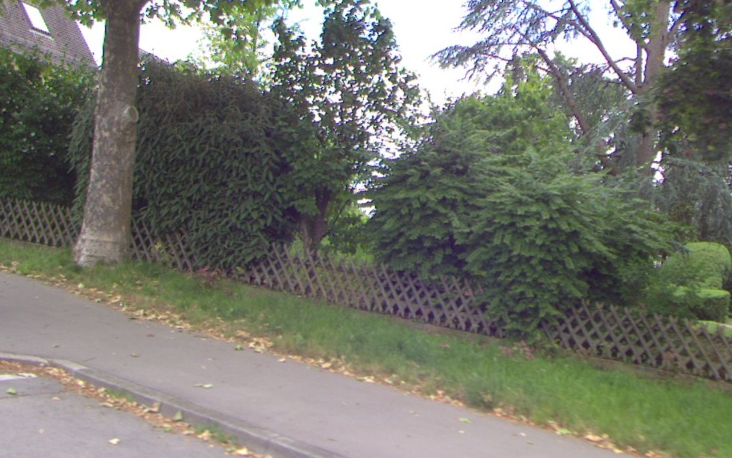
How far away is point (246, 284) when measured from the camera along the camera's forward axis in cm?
1097

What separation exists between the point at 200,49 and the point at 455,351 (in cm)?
3463

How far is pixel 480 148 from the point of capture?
1118 cm

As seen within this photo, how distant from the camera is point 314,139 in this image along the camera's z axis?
43.3 feet

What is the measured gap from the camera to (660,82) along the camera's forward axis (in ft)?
26.9

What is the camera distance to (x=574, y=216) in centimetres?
961

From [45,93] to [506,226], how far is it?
27.7 ft

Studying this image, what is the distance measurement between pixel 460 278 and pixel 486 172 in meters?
1.76

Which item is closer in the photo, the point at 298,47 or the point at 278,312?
the point at 278,312

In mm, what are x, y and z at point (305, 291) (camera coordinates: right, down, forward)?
(-933, 940, 11183)

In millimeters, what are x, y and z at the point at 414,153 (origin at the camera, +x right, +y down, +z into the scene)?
(726, -1084, 10409)

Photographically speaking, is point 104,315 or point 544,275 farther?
point 544,275

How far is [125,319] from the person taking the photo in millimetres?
7996

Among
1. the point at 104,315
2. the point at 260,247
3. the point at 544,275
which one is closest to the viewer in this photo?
the point at 104,315

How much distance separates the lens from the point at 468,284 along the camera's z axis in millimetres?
10255

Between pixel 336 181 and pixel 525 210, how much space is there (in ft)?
10.2

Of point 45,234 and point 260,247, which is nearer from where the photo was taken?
point 260,247

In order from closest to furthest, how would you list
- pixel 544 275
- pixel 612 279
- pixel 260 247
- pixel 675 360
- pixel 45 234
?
pixel 675 360 < pixel 544 275 < pixel 612 279 < pixel 260 247 < pixel 45 234

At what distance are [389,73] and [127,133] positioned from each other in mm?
4650

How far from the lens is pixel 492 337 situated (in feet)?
33.1

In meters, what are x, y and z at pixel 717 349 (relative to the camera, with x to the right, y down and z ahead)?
(4.63, 1.53, 8.97)

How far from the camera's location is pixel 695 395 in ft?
24.4

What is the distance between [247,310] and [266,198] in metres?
3.19
